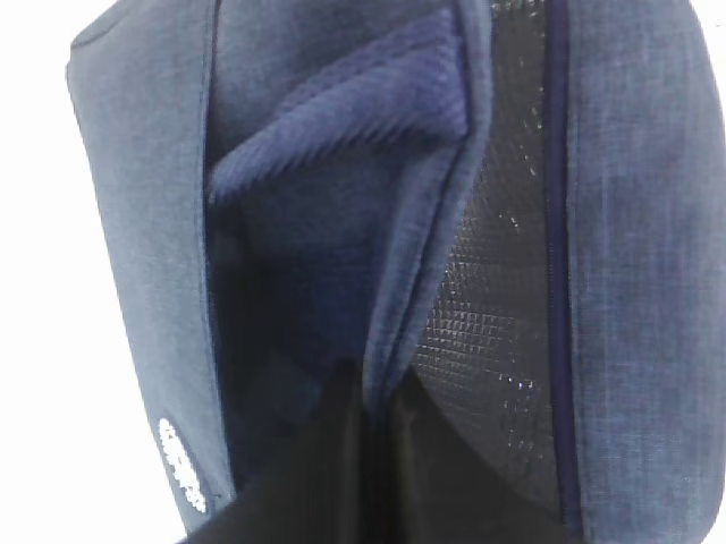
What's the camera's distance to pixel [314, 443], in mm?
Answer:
Close to 84 millimetres.
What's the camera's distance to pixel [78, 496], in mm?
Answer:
Close to 206 millimetres.
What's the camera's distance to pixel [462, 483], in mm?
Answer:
Close to 74 millimetres.
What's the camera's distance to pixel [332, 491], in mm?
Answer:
Close to 71 millimetres.
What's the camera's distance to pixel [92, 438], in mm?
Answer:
Close to 207 millimetres.
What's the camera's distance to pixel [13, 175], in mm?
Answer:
Close to 188 millimetres.
